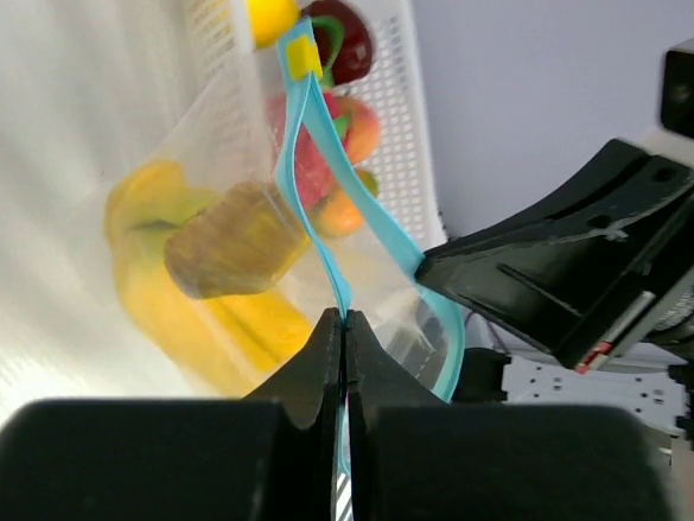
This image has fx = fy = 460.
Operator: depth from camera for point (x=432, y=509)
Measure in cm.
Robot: 2.9
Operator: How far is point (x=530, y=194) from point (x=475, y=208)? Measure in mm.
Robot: 104
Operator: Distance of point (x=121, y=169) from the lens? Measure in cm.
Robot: 34.0
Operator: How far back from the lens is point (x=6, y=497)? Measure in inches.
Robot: 1.2
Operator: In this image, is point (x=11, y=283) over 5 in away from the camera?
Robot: Yes
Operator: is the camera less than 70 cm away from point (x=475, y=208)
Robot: No
